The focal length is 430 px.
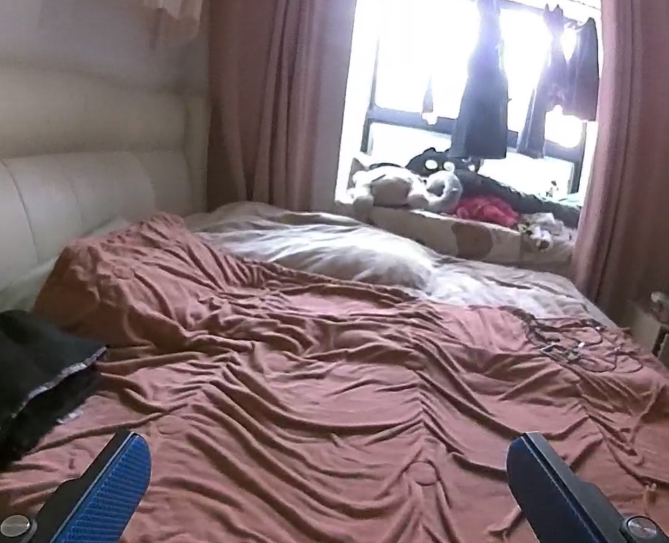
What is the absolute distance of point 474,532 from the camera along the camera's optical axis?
17.59 inches

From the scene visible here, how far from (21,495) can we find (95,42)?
133.4 centimetres

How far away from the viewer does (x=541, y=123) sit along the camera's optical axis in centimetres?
215.4

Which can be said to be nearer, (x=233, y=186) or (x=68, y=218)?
(x=68, y=218)

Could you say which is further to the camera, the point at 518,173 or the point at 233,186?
the point at 518,173

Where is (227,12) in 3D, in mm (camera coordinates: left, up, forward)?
(485, 1221, 1710)

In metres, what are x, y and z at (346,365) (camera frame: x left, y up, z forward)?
(-0.025, -0.193, 0.866)

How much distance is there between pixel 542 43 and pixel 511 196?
954 mm

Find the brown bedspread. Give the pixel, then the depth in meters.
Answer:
(321, 417), 0.675 meters

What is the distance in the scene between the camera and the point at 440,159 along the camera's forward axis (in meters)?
2.452

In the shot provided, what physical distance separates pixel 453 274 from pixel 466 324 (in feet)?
1.692

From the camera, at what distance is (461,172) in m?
2.125

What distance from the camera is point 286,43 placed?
1.718 meters

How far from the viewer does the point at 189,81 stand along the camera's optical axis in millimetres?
1814

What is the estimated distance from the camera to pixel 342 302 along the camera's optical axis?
117.9cm

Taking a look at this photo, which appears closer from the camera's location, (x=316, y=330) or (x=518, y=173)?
(x=316, y=330)

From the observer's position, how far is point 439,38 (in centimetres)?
228.2

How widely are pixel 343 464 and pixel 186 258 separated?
0.742m
